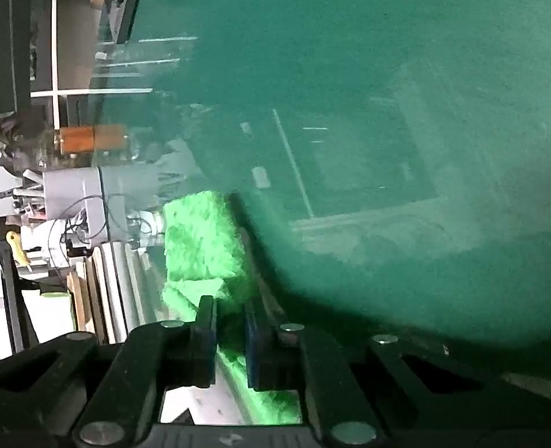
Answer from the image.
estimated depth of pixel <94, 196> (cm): 62.3
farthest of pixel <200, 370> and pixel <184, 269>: pixel <184, 269>
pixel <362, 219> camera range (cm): 14.0
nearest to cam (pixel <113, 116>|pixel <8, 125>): pixel <113, 116>
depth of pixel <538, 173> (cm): 8.4
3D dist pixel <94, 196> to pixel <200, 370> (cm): 59.8
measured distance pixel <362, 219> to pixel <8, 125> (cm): 76.6
